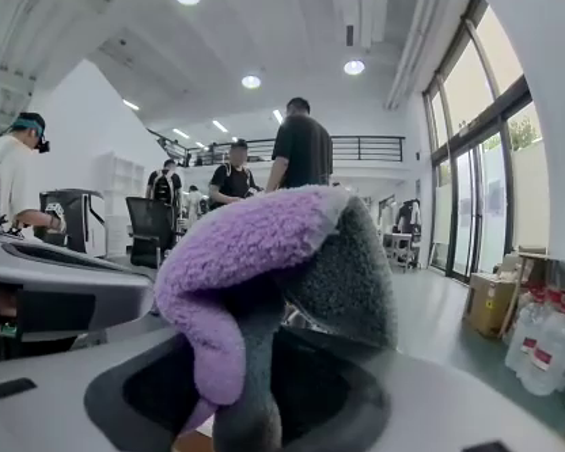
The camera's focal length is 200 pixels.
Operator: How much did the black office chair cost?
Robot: Can't tell from the photo.
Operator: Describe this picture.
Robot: A fluffy purple and dark grey cloth is seen close up in a bright, high-ceilinged room with several people in the background.
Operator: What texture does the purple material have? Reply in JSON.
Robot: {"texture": "fluffy"}
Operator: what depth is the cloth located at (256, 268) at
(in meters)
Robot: 0.06
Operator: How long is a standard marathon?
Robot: About 42.2 km
